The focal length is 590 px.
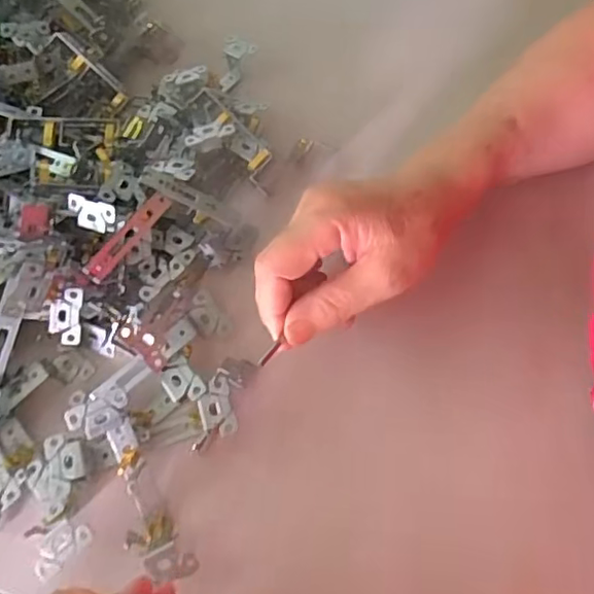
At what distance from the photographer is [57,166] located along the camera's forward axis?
15.09 inches

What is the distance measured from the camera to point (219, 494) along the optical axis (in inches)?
14.74

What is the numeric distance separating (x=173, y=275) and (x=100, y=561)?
0.533ft

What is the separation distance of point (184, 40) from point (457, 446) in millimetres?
377

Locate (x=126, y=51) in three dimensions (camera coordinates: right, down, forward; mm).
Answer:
(-143, -208, 466)

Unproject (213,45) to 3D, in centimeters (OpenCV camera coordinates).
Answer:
(-7.3, -22.1, 47.9)

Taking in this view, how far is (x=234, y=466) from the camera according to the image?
381 mm

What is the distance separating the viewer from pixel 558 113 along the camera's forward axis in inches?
14.05

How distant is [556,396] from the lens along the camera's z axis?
376 mm

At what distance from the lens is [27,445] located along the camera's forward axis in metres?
0.379

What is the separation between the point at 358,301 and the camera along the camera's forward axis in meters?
0.325

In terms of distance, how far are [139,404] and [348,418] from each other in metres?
0.130

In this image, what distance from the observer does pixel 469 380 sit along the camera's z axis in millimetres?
393

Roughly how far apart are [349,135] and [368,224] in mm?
148

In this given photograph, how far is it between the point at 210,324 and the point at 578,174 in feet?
0.910

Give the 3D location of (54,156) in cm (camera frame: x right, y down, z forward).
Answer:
(-16.1, -9.7, 38.5)

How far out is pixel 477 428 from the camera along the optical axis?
1.256 ft
